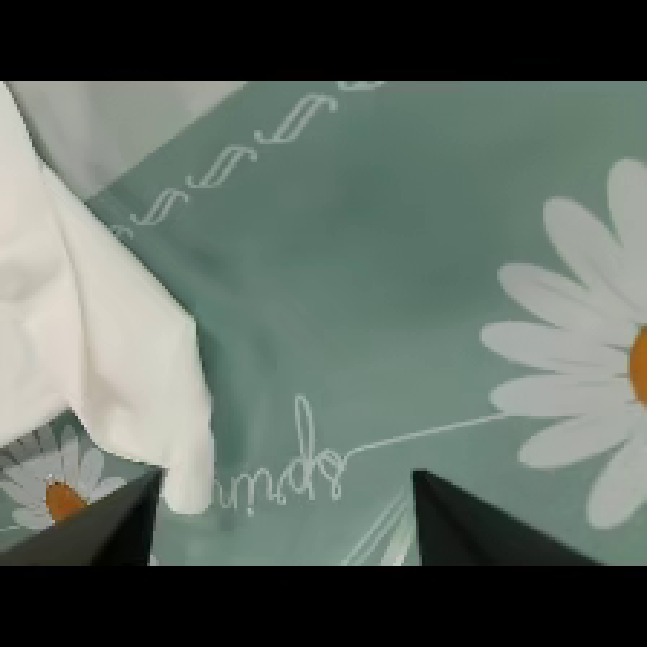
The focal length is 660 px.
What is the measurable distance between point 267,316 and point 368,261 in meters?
0.05

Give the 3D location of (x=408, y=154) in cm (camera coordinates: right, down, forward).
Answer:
(4.0, -6.5, 21.0)

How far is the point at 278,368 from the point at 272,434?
33 millimetres

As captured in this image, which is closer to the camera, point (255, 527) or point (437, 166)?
point (437, 166)

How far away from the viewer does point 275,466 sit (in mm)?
290

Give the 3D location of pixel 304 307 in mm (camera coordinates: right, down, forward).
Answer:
(9, -20, 252)

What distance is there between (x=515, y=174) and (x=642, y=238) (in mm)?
39

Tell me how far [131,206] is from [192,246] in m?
0.03

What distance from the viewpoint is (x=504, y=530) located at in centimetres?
14.9

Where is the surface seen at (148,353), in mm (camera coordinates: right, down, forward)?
(-61, -3, 306)

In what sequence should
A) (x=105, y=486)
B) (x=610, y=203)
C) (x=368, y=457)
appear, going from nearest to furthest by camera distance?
1. (x=610, y=203)
2. (x=368, y=457)
3. (x=105, y=486)

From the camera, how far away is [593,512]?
0.22 metres

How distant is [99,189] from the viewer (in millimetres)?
287

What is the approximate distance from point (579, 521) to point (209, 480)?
0.532 ft

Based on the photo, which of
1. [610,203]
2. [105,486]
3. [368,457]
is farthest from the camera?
[105,486]

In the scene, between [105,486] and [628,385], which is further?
[105,486]

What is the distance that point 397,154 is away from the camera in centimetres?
21.2

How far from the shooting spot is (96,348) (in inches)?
12.81

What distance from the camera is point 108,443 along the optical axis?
13.05 inches

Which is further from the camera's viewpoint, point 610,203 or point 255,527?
point 255,527

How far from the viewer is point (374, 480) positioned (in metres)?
0.27

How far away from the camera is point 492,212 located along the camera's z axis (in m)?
0.20

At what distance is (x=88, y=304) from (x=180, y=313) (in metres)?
0.06
